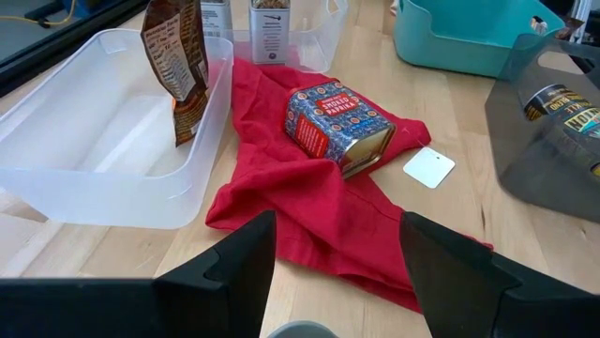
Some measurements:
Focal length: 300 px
distance from the red tin at (338, 125) to the packet at (176, 65) is roughly 5.5 inches
The additional distance from the camera to the white tag at (428, 166), beyond the red cloth at (300, 197), is 3.2 inches.
The actual distance between the white tag at (428, 166) and the red cloth at (300, 197) is close to 6.0 inches.
